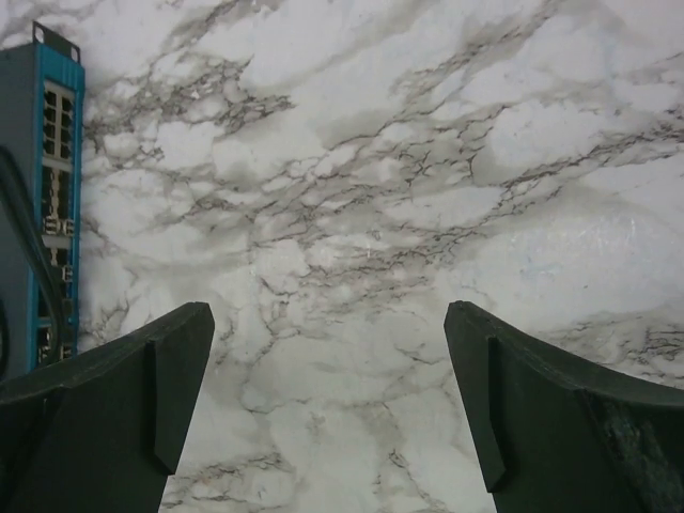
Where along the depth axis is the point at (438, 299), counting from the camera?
Approximately 27.6 centimeters
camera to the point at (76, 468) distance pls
Approximately 7.5 centimeters
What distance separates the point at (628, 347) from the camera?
Approximately 24.3 centimeters
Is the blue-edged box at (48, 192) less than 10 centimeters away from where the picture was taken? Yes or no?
No
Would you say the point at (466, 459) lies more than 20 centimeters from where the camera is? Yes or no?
Yes
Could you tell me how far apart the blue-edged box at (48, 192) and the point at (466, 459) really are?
Approximately 38.2 centimeters
